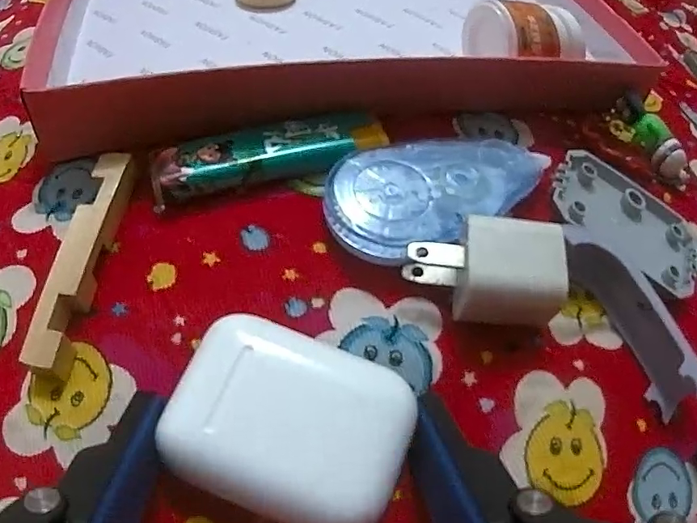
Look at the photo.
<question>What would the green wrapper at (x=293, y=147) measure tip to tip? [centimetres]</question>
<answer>~8.0 centimetres</answer>
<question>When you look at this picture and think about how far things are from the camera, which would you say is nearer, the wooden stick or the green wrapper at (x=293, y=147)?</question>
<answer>The wooden stick</answer>
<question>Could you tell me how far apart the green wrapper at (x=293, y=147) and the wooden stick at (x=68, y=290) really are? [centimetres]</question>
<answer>~8.3 centimetres</answer>
